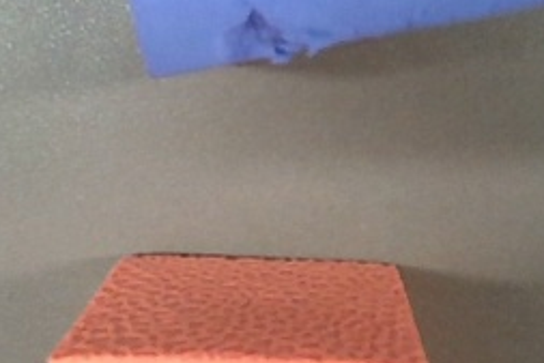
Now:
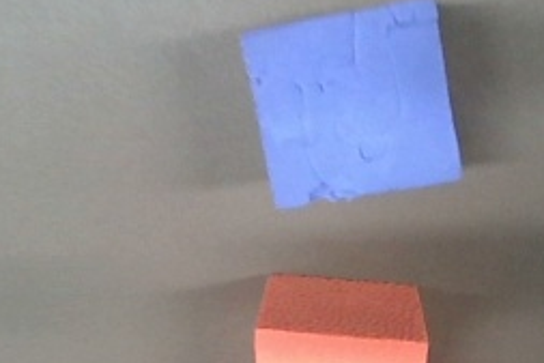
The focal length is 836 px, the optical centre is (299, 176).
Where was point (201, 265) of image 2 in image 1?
[56, 232]
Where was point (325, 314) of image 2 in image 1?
[274, 316]
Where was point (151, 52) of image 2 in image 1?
out of view
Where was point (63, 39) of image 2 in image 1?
out of view
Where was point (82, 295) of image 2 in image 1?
out of view
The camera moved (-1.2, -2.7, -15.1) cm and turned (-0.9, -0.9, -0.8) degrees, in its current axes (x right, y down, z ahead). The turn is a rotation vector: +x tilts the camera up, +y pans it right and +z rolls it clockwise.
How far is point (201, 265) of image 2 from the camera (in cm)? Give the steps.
Same point in image 1: (56, 232)
Lens distortion: small
Corrected for the turn = (56, 232) rotated by (0.9, 0.9, 0.8) degrees = (70, 215)
Parallax in x = 70 - 201 = -131 px
Pixels from centre = 70 - 299 = -229 px
Depth = (focal length * move right - pixels from centre * move ahead) / parallax = (836 * (-1.2) - (-229) * (-15.1)) / (-131) = (-1003.2 - 3457.9) / (-131) = -4461.1 / (-131) = 34.1 cm
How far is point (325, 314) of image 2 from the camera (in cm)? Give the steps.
Same point in image 1: (274, 316)
Lens distortion: small
Corrected for the turn = (274, 316) rotated by (0.9, 0.9, 0.8) degrees = (285, 302)
Parallax in x = 285 - 325 = -40 px
Pixels from centre = 285 - 299 = -14 px
Depth = (focal length * move right - pixels from centre * move ahead) / parallax = (836 * (-1.2) - (-14) * (-15.1)) / (-40) = (-1003.2 - 211.4) / (-40) = -1214.6 / (-40) = 30.4 cm
